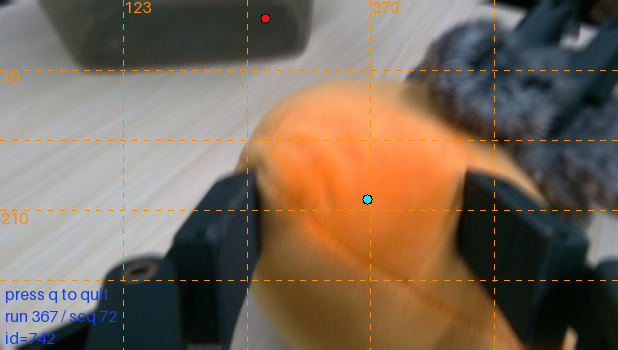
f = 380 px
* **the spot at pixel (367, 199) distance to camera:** 8.9 centimeters
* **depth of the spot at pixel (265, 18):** 30.7 centimeters
